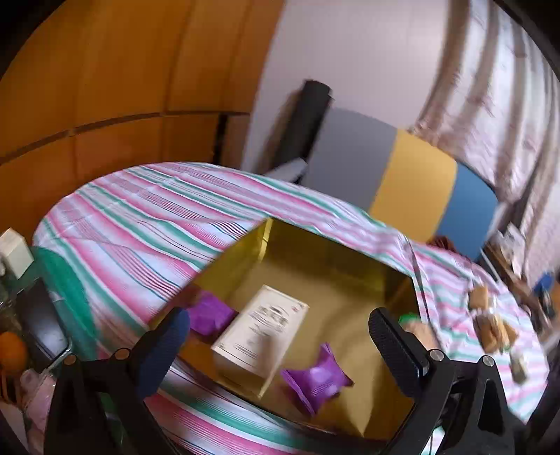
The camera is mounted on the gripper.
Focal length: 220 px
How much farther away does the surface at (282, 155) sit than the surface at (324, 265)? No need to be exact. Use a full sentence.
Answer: The surface at (282, 155) is more remote from the camera than the surface at (324, 265) by 75cm.
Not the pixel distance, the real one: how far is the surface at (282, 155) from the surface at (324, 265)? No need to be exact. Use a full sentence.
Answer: The surface at (282, 155) and the surface at (324, 265) sit about 92cm from each other.
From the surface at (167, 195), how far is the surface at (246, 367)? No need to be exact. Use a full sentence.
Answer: A string stretched from the surface at (167, 195) to the surface at (246, 367) would measure 43cm.
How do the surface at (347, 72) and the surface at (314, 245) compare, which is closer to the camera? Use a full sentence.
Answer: Comparing how far the surface at (347, 72) and the surface at (314, 245) are from the camera, the nearer is the surface at (314, 245).
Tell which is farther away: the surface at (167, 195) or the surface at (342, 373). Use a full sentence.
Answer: Checking the surface at (167, 195) against the surface at (342, 373), the farther from the camera turns out to be the surface at (167, 195).
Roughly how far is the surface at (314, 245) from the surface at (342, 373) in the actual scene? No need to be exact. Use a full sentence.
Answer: The segment joining the surface at (314, 245) and the surface at (342, 373) has a length of 22cm.
